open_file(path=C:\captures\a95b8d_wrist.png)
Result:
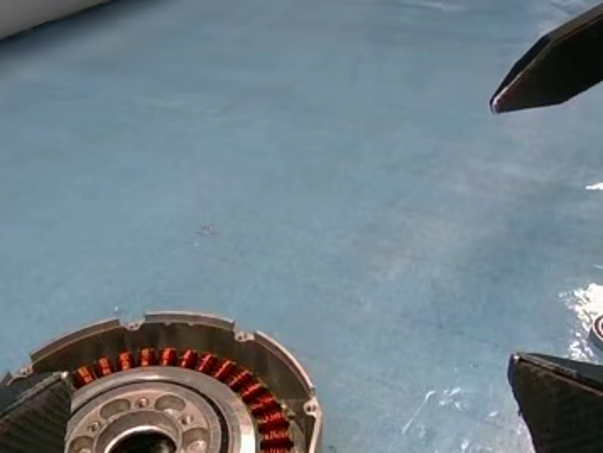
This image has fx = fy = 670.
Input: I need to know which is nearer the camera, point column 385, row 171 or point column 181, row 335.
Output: Point column 181, row 335
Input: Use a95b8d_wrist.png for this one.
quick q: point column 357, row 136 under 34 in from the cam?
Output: Yes
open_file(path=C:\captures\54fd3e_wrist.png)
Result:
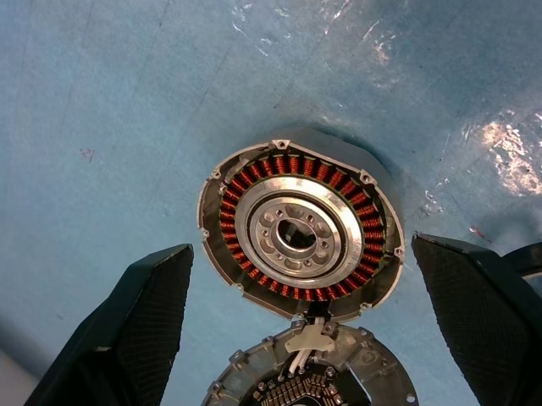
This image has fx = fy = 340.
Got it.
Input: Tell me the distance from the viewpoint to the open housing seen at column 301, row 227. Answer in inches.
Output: 5.9 in
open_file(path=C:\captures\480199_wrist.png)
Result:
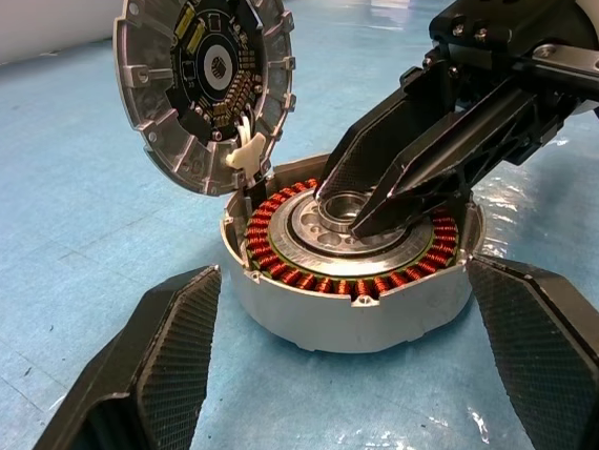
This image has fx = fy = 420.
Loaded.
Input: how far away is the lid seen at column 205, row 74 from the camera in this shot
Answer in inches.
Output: 5.4 in
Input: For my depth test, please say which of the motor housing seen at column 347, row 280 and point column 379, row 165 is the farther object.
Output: Point column 379, row 165
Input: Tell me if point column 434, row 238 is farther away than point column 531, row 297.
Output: Yes
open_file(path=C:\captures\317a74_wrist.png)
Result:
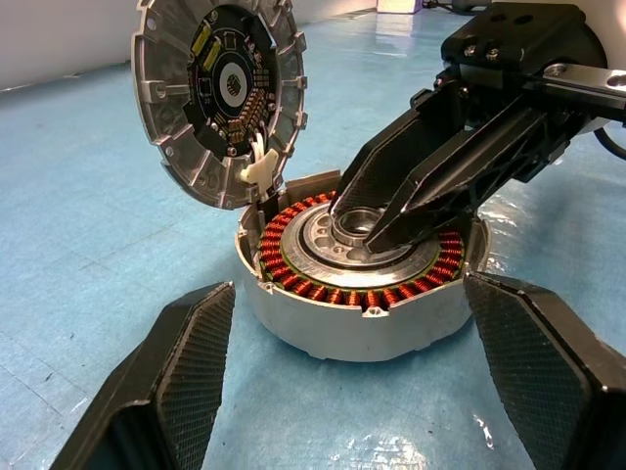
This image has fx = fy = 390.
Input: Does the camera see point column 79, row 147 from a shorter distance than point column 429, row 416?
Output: No
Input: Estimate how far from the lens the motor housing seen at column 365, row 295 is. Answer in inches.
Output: 4.7 in
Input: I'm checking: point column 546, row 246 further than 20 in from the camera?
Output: No
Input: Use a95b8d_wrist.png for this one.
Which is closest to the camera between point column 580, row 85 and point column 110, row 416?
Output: Point column 110, row 416
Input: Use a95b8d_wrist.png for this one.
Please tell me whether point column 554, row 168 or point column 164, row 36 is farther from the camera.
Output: Point column 164, row 36
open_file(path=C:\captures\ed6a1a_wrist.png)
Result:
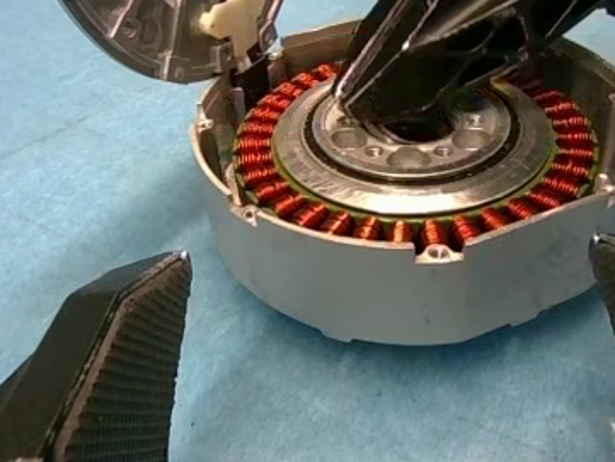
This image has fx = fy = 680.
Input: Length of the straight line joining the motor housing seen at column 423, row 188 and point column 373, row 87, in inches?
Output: 0.9 in
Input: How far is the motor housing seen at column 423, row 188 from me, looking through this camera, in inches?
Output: 4.8 in
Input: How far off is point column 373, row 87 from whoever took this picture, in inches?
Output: 5.1 in
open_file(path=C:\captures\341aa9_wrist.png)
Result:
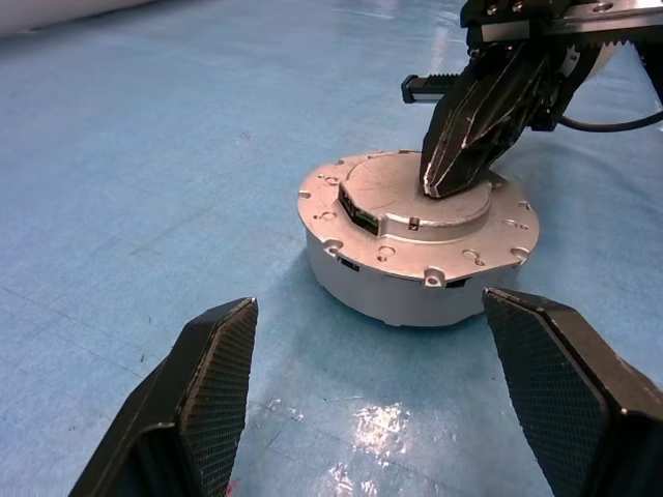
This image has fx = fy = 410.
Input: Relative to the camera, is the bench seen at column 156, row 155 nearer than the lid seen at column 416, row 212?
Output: No
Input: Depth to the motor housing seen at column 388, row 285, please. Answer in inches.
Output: 5.2 in
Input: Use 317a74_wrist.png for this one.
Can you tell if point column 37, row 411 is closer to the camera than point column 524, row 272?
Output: Yes
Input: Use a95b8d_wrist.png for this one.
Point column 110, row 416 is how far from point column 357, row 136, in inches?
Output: 9.2 in
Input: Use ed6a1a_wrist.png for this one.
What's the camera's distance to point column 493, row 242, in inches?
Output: 4.1 in
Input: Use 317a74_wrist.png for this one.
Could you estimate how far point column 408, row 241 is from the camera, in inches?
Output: 5.2 in
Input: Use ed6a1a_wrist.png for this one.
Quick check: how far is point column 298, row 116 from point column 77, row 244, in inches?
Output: 2.4 in
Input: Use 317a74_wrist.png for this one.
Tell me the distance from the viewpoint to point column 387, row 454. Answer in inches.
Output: 4.3 in
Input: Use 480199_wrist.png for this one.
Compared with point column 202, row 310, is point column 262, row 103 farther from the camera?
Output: Yes
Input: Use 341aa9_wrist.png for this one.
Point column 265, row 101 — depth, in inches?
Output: 11.4 in
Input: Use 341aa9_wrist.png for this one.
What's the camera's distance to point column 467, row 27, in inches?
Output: 6.5 in
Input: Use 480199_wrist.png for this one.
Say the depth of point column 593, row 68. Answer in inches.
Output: 4.4 in
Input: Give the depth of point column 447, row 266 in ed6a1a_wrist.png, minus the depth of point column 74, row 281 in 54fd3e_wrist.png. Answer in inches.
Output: -8.5 in
